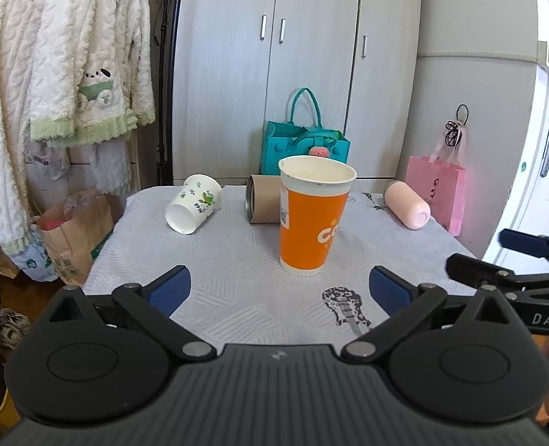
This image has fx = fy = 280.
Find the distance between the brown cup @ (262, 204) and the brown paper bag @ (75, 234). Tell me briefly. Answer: Close to 31.2 in.
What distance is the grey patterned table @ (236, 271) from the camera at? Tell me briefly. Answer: Roughly 13.4 in.
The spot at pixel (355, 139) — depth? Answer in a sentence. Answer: It's roughly 44.9 in from the lens.
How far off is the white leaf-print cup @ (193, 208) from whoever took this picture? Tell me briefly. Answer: Somewhere near 14.8 in.
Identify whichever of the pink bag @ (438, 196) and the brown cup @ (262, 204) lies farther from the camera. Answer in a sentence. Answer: The pink bag is the more distant one.
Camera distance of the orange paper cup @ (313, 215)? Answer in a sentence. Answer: Its depth is about 11.6 in.
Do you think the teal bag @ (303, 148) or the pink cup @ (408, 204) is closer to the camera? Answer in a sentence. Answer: The pink cup is closest.
